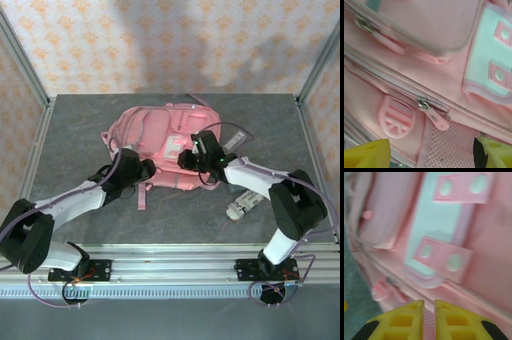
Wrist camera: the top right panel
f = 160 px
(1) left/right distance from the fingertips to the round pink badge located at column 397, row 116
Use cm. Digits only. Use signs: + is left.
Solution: +2.9
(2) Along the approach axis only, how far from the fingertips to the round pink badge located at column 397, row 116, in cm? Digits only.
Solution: 4.2
